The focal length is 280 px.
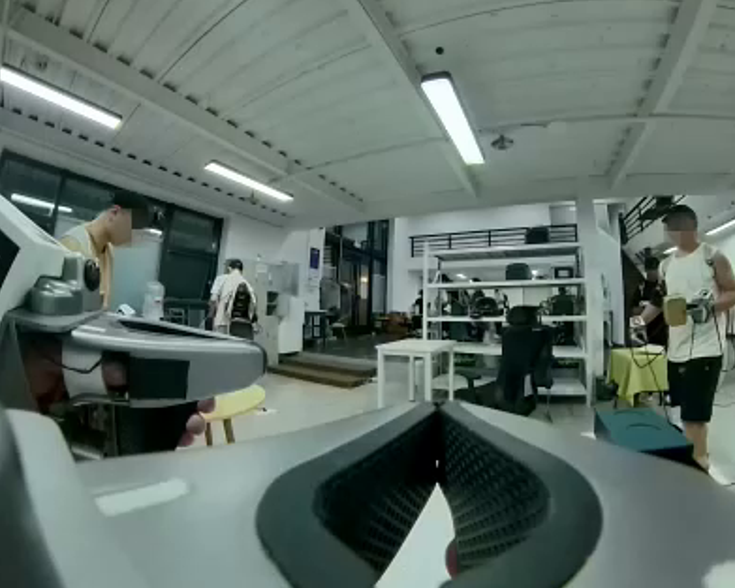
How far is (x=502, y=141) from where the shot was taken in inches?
77.71

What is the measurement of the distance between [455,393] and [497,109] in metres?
3.10

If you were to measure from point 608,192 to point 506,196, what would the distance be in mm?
1429

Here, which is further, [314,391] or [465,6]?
[314,391]

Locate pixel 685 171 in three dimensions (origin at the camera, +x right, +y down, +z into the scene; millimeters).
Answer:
(4010, -1560, 1984)

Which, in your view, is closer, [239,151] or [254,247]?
[239,151]

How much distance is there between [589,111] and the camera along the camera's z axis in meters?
1.72

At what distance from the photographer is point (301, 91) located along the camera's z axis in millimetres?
2133

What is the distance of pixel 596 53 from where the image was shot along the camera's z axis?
1.13 m

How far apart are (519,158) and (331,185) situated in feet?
8.71

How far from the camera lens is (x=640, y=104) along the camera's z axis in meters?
1.39

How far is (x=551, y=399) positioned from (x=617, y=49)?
351.5 cm

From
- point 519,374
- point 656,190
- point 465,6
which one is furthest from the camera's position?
point 656,190

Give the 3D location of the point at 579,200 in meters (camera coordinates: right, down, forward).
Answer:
(2.754, -1.238, 2.910)

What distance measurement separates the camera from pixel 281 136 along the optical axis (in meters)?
2.87

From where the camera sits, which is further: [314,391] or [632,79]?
[314,391]

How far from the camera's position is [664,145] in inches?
68.16

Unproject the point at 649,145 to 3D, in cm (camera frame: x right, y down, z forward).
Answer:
(296.0, -161.0, 183.0)

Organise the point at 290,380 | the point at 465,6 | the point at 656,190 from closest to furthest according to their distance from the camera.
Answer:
the point at 465,6 → the point at 656,190 → the point at 290,380

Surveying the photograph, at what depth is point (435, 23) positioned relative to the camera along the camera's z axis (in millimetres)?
1318

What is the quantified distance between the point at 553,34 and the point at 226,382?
7.673ft

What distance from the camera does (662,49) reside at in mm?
825

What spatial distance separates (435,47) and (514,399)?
258.5cm
